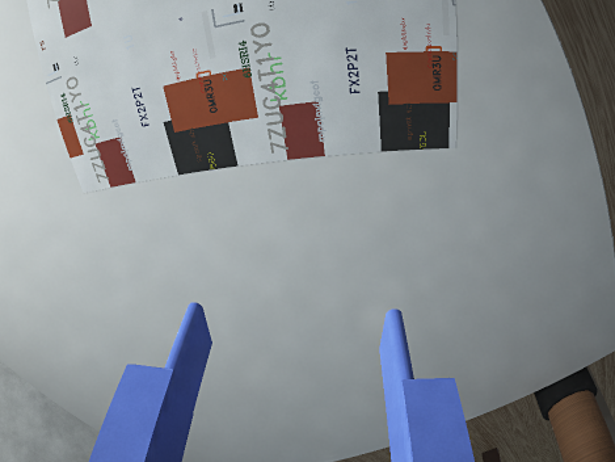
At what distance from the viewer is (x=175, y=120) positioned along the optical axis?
244 mm

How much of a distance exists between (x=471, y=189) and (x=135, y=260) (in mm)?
289

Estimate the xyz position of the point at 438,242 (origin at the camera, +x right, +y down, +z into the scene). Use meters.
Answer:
(0.104, 0.008, 0.284)

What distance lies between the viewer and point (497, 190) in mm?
256

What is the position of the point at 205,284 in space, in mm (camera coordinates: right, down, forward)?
(-92, 47, 324)

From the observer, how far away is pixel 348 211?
0.28m

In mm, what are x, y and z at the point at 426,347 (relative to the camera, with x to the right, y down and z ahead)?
(121, 117, 352)

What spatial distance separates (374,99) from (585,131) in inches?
6.54

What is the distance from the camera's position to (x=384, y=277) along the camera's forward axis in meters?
0.31

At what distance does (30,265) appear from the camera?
0.33 metres

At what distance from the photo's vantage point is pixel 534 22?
0.614 feet

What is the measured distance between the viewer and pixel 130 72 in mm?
226

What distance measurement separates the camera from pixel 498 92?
0.712 feet

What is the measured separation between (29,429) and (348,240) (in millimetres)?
609

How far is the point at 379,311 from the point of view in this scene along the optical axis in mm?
329

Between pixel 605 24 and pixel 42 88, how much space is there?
1259 mm

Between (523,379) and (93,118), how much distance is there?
1.728 feet
